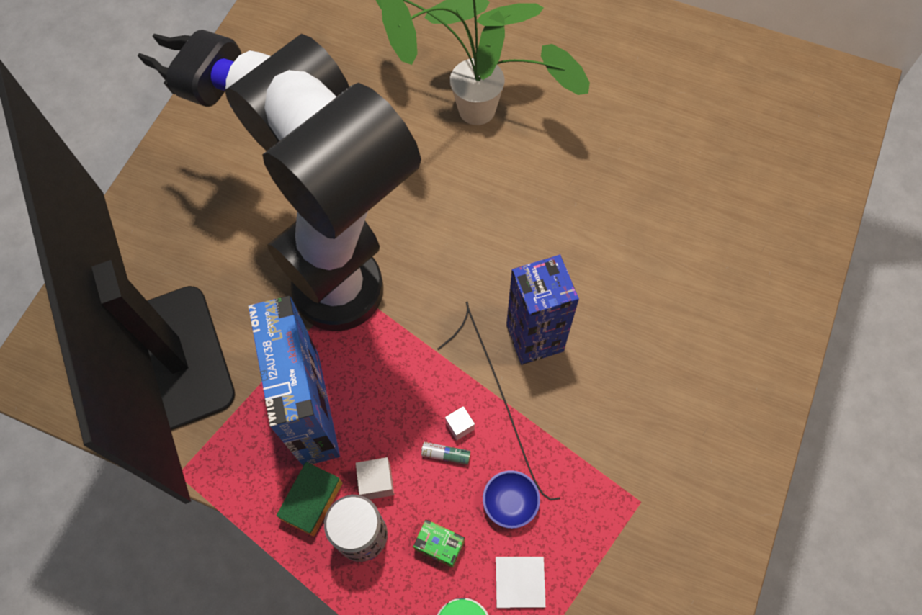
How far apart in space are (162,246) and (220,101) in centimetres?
29.8

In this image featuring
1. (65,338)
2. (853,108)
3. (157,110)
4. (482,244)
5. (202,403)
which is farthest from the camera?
(157,110)

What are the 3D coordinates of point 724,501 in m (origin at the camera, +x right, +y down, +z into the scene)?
(0.379, 0.280, 1.211)

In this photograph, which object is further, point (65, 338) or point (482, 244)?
point (482, 244)

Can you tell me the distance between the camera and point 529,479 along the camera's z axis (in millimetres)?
1200

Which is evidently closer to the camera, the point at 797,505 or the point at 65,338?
the point at 65,338

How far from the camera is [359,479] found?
1184 millimetres

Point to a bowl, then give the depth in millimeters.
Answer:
(511,499), 1211 millimeters

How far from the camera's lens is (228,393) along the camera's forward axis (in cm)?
127.4

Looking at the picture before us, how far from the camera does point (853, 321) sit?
219.8cm

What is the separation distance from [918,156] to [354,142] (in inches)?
84.14

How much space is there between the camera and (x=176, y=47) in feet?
3.83

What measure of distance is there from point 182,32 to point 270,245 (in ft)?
5.68

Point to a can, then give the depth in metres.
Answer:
[356,528], 1.094 metres

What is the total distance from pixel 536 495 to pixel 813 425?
118.0 centimetres

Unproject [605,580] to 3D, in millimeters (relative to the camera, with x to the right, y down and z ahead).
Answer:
(201, 380, 1170)

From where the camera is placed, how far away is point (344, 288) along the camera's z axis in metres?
1.26

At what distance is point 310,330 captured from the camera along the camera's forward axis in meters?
1.32

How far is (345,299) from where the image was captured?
4.237ft
